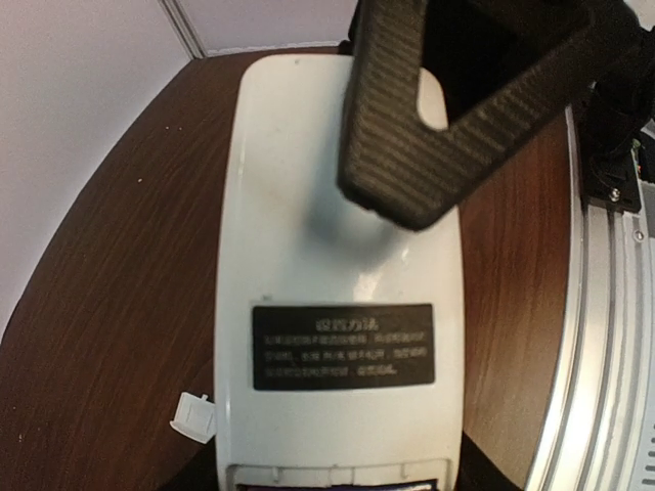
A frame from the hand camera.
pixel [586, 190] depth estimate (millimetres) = 267
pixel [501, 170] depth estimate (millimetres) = 313
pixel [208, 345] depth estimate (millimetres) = 294
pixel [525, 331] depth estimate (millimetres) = 238
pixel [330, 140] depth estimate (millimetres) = 69
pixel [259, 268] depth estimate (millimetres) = 67
